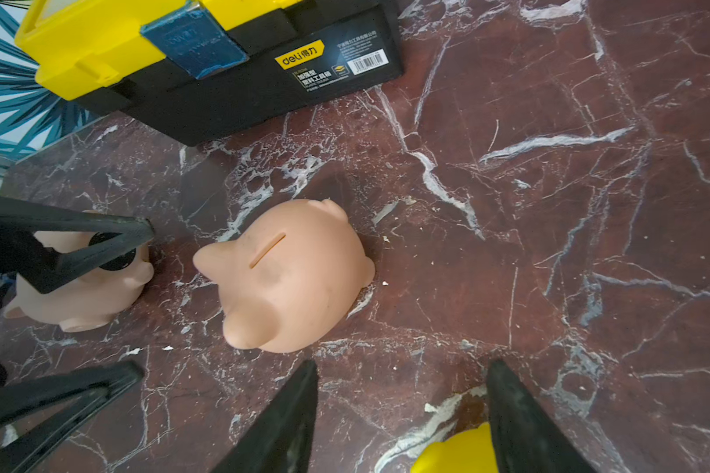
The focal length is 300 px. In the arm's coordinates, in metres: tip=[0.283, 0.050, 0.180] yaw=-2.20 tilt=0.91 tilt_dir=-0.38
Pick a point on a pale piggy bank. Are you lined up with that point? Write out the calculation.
Pale piggy bank: pixel (77, 302)
Spot straight below the gripper: (462, 355)
Offset right in the image: about -0.376 m
Offset up in the image: about 0.041 m
Image right, in the arm's axes = (cos(yaw), sin(yaw)) = (cos(-2.20), sin(-2.20)) = (-0.589, -0.808)
Image up, in the arm's axes = (-sin(yaw), cos(yaw)) = (0.808, -0.589)
Move = offset right * image right + offset up * image up = -0.376 * (-0.589, -0.808) + 0.041 * (0.808, -0.589) = (0.255, 0.280) m
Target = tip + move = (0.283, 0.050) + (0.255, 0.280) = (0.538, 0.330) m
Length of the move = sqrt(0.255^2 + 0.280^2) = 0.379 m
Lined up (within 0.02 m)? 0.379 >= 0.02, so no
